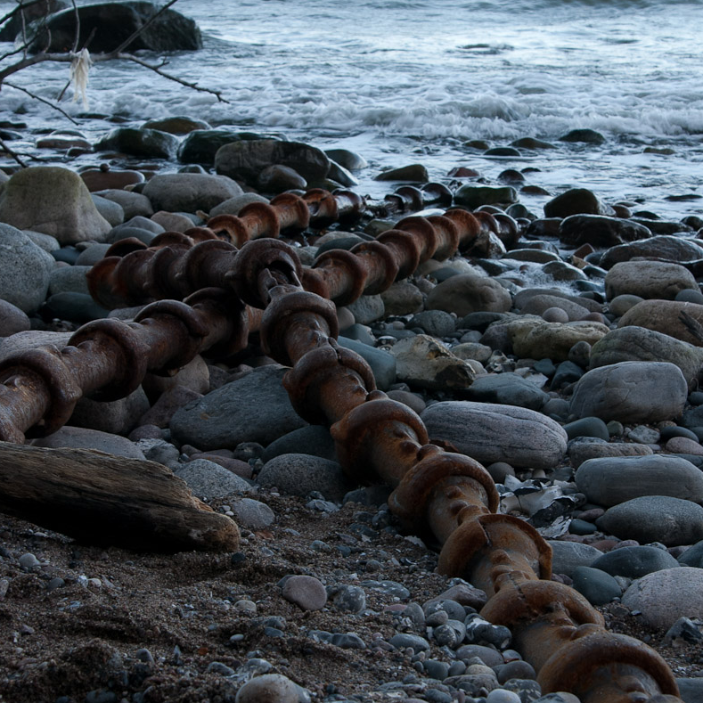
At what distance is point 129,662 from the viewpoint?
1.82 metres

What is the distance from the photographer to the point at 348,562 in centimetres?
260

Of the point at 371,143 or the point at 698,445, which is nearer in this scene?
the point at 698,445

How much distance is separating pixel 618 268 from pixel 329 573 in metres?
3.99

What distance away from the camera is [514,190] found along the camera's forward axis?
8444mm

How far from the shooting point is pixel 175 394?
390 centimetres

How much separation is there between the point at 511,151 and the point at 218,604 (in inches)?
351

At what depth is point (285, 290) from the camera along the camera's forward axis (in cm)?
384

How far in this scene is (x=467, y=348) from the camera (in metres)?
4.76

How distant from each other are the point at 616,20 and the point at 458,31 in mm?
3417

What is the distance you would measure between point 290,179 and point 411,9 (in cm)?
1392

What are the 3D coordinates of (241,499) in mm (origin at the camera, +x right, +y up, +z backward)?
(-357, -482, -2972)

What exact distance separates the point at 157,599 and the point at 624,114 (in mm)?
10798

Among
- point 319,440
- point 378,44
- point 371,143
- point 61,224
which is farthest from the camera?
point 378,44

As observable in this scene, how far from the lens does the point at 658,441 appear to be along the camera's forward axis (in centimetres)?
382

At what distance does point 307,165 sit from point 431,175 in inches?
52.8

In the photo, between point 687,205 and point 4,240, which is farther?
point 687,205

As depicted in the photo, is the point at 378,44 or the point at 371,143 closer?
the point at 371,143

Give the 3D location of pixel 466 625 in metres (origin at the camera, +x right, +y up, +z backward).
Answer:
(0.27, -0.65, -2.15)

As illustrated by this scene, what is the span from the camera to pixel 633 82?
13195 millimetres

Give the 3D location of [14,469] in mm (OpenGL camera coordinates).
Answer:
(-827, -290, -2262)

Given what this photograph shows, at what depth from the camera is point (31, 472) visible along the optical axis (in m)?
2.28

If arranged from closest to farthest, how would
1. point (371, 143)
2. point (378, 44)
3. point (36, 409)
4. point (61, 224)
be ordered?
point (36, 409), point (61, 224), point (371, 143), point (378, 44)
